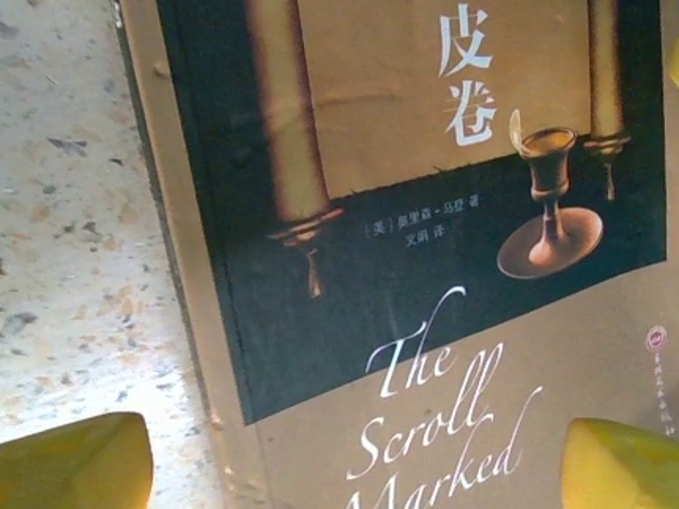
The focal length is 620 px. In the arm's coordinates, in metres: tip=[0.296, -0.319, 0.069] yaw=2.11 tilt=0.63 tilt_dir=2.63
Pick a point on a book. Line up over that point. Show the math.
Book: at (411, 111)
Where the gripper would land: (246, 357)
Gap right in the image ≈ 0.039 m
Gap up in the image ≈ 0.050 m
Image right, in the arm's axes = (cos(yaw), sin(yaw)) = (cos(2.11), sin(2.11)) = (-0.513, 0.858)
Image up, in the arm's axes = (-sin(yaw), cos(yaw)) = (-0.858, -0.513)
Move = gap right × image right + gap up × image up = 0.039 × (-0.513, 0.858) + 0.050 × (-0.858, -0.513) = (-0.063, 0.008) m
New position = tip + move = (0.296, -0.319) + (-0.063, 0.008) = (0.233, -0.311) m
Length of the move = √((-0.063)² + 0.008²) = 0.064 m
Already lined up (within 0.02 m)? 0.064 ≥ 0.02, so no
